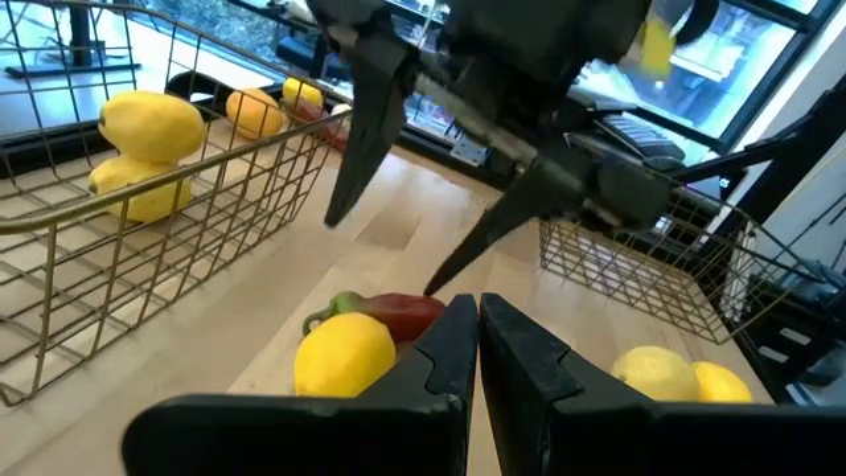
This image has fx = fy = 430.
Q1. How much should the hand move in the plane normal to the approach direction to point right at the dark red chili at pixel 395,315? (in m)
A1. Left: 0.032 meters; down: 0.094 meters

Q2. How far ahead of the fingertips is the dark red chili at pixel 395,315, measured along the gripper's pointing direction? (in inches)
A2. Approx. 6.6 inches

